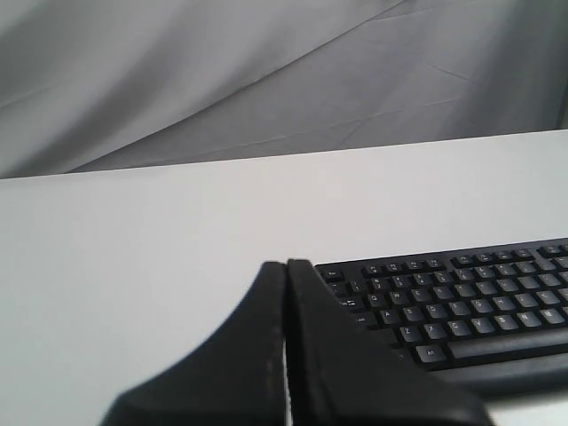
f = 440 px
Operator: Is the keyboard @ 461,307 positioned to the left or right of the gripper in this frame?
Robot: Easy: right.
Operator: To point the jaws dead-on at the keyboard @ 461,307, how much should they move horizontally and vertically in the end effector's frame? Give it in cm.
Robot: Go 14 cm to the right and 13 cm down.
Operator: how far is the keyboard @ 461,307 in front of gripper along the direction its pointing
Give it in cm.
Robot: 19 cm from the fingertips.
